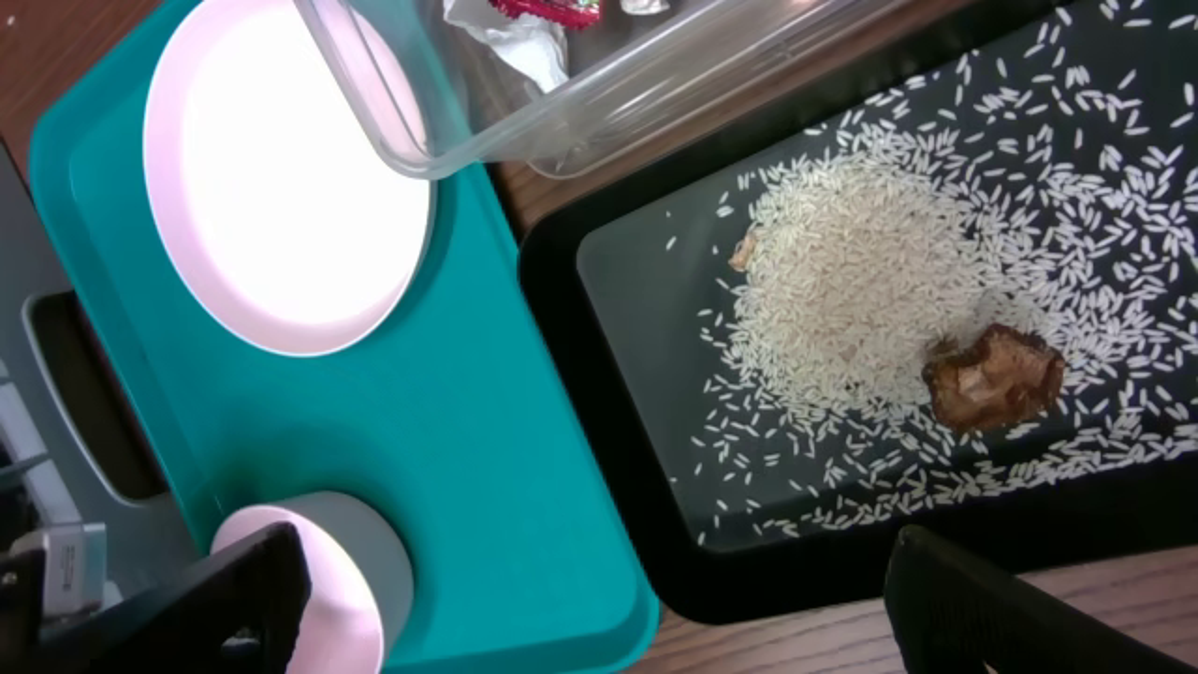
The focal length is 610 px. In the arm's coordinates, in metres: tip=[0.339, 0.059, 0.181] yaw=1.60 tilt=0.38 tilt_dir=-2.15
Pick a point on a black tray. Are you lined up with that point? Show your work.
Black tray: at (1125, 512)
Going straight down, the gripper lands at: (729, 327)
Gap right in the image ≈ 0.153 m
Gap up in the image ≈ -0.062 m
Image right, in the arm's axes = (cos(yaw), sin(yaw)) = (cos(1.60), sin(1.60)) = (-0.029, 1.000)
Image up, in the arm's axes = (-sin(yaw), cos(yaw)) = (-1.000, -0.029)
Move = gap right · image right + gap up · image up = 0.153 · (-0.029, 1.000) + (-0.062) · (-1.000, -0.029) = (0.058, 0.155) m
Goal = tip + move = (0.339, 0.059) + (0.058, 0.155) = (0.397, 0.214) m
Distance to move = √(0.058² + 0.155²) = 0.165 m
Lined up (within 0.02 m)? 0.165 ≥ 0.02, so no
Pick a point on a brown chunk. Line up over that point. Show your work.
Brown chunk: at (993, 382)
Going straight down, the gripper lands at: (729, 327)
Gap right in the image ≈ 0.098 m
Gap up in the image ≈ -0.009 m
Image right, in the arm's axes = (cos(yaw), sin(yaw)) = (cos(1.60), sin(1.60)) = (-0.029, 1.000)
Image up, in the arm's axes = (-sin(yaw), cos(yaw)) = (-1.000, -0.029)
Move = gap right · image right + gap up · image up = 0.098 · (-0.029, 1.000) + (-0.009) · (-1.000, -0.029) = (0.006, 0.098) m
Goal = tip + move = (0.339, 0.059) + (0.006, 0.098) = (0.345, 0.157) m
Distance to move = √(0.006² + 0.098²) = 0.098 m
Lined up already (within 0.02 m)? 0.098 ≥ 0.02, so no
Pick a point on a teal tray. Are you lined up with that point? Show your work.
Teal tray: at (422, 422)
Going straight down, the gripper lands at: (729, 327)
Gap right in the image ≈ -0.164 m
Gap up in the image ≈ -0.064 m
Image right, in the arm's axes = (cos(yaw), sin(yaw)) = (cos(1.60), sin(1.60)) = (-0.029, 1.000)
Image up, in the arm's axes = (-sin(yaw), cos(yaw)) = (-1.000, -0.029)
Move = gap right · image right + gap up · image up = -0.164 · (-0.029, 1.000) + (-0.064) · (-1.000, -0.029) = (0.069, -0.162) m
Goal = tip + move = (0.339, 0.059) + (0.069, -0.162) = (0.408, -0.103) m
Distance to move = √(0.069² + (-0.162)²) = 0.176 m
Lined up (within 0.02 m)? 0.176 ≥ 0.02, so no
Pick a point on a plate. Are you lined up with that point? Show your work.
Plate: at (292, 221)
Going straight down, the gripper lands at: (729, 327)
Gap right in the image ≈ -0.237 m
Gap up in the image ≈ 0.044 m
Image right, in the arm's axes = (cos(yaw), sin(yaw)) = (cos(1.60), sin(1.60)) = (-0.029, 1.000)
Image up, in the arm's axes = (-sin(yaw), cos(yaw)) = (-1.000, -0.029)
Move = gap right · image right + gap up · image up = -0.237 · (-0.029, 1.000) + 0.044 · (-1.000, -0.029) = (-0.037, -0.238) m
Goal = tip + move = (0.339, 0.059) + (-0.037, -0.238) = (0.302, -0.179) m
Distance to move = √((-0.037)² + (-0.238)²) = 0.241 m
Lined up (within 0.02 m)? 0.241 ≥ 0.02, so no
